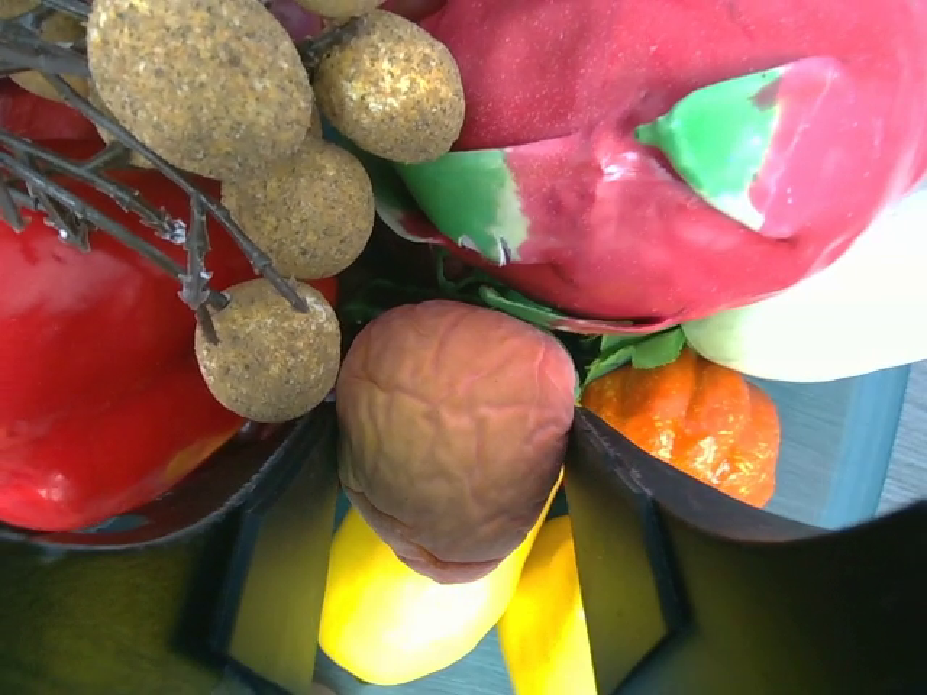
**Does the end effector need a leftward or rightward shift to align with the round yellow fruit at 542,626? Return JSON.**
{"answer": "right"}

